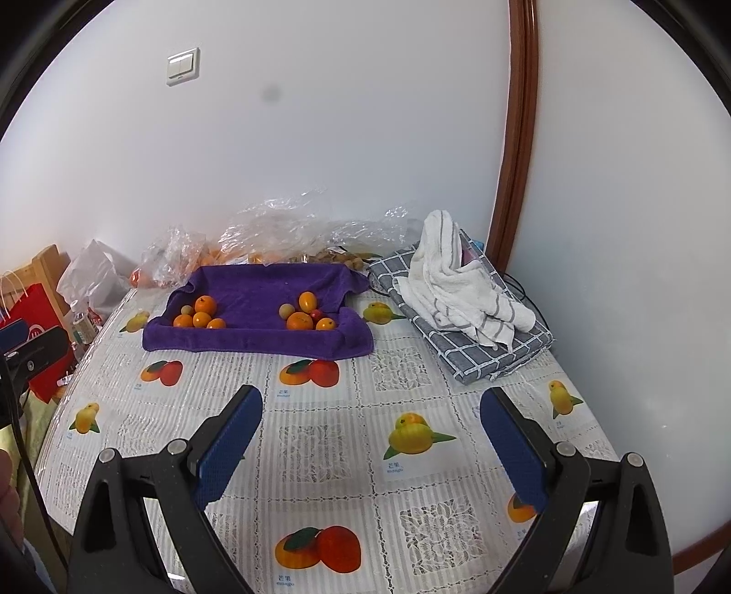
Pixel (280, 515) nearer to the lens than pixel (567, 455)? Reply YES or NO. NO
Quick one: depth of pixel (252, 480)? I'd say 24.3 centimetres.
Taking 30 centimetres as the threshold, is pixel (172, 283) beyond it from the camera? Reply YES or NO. YES
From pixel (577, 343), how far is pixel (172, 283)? I'd say 86.7 centimetres.
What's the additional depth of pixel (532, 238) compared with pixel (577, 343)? 13.0 centimetres farther.
